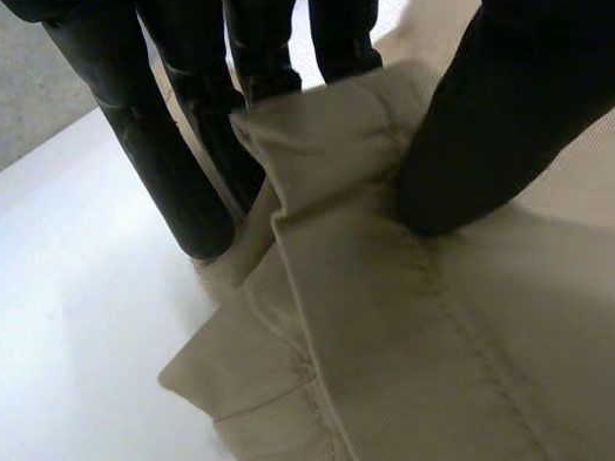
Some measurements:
Question: How much further away from here is pixel (47, 170) than pixel (1, 300)?
A: 6.8 in
B: 3.2 in
Answer: A

Question: whats closer to the camera pixel (65, 90) or pixel (95, 144)
A: pixel (65, 90)
B: pixel (95, 144)
Answer: B

Question: From where this photo was taken, how far away is pixel (42, 257)?
A: 19.7 in
B: 12.5 in
Answer: B

Question: Tell me if pixel (24, 217) is beyond 21 in from the camera.
A: Yes
B: No
Answer: B

Question: What's the depth of pixel (6, 12) in this frame?
A: 6.1 in
B: 13.4 in
C: 20.0 in
D: 9.0 in
Answer: C

Question: Compute the norm of the vector from pixel (47, 170) to pixel (6, 12).
A: 3.9 in
B: 7.3 in
Answer: B

Question: Please determine how far apart pixel (42, 257) and pixel (95, 144) are.
A: 7.0 in
B: 4.6 in
Answer: A

